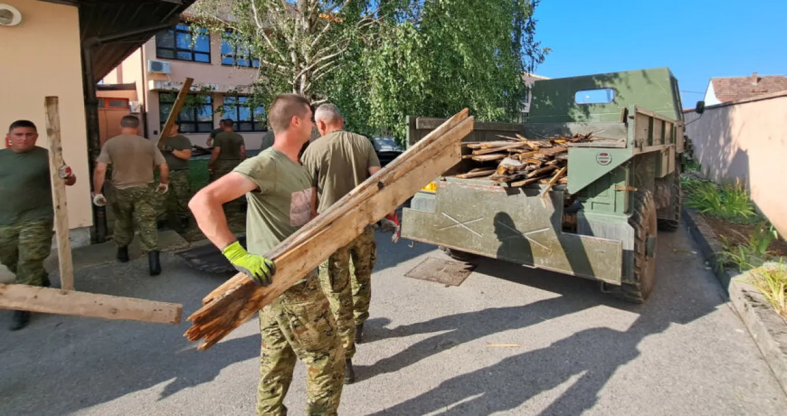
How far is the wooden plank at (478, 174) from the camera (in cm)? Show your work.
Edges: (455, 176), (495, 172)
Physical span ≈ 40.8 cm
Span in the image = √((495 - 455)² + (176 - 172)²) = 40 px
Focal length ≈ 460 px
Depth = focal length × physical span / span in the image = 460 × 40.8 / 40 = 469.2 cm
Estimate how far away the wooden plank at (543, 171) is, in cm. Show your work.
Edges: (526, 176), (556, 167)
Physical span ≈ 28.8 cm
Span in the image = √((556 - 526)² + (176 - 167)²) = 31 px
Depth = focal length × physical span / span in the image = 460 × 28.8 / 31 = 427.4 cm
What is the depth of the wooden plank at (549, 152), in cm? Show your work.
Edges: (535, 155), (567, 150)
Physical span ≈ 30.8 cm
Span in the image = √((567 - 535)² + (155 - 150)²) = 32 px
Depth = focal length × physical span / span in the image = 460 × 30.8 / 32 = 442.8 cm
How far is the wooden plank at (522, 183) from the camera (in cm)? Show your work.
Edges: (509, 186), (538, 179)
Physical span ≈ 26.5 cm
Span in the image = √((538 - 509)² + (186 - 179)²) = 30 px
Depth = focal length × physical span / span in the image = 460 × 26.5 / 30 = 406.3 cm
